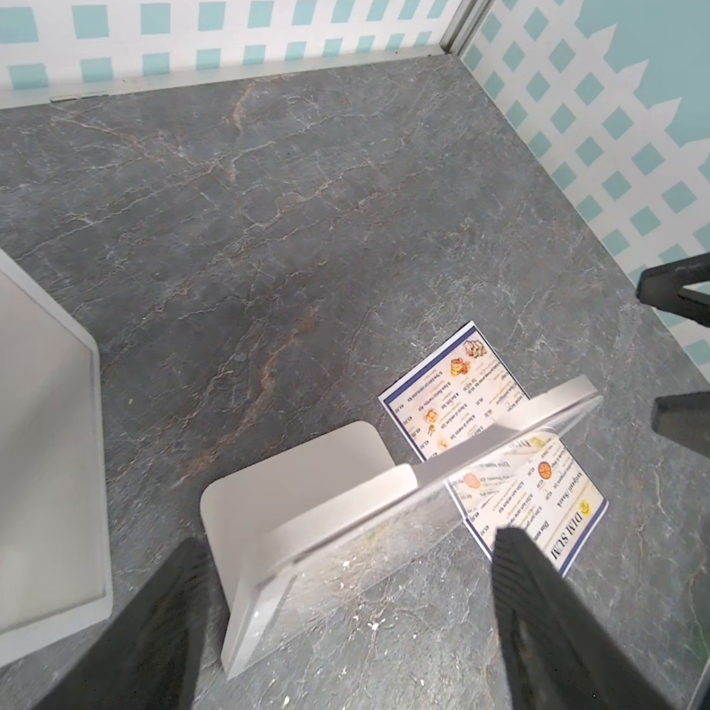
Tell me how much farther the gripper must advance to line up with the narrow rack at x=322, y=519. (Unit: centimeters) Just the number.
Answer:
3.6
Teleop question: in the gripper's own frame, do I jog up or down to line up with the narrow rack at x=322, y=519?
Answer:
down
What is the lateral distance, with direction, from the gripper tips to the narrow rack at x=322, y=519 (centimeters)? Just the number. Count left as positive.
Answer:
0.7
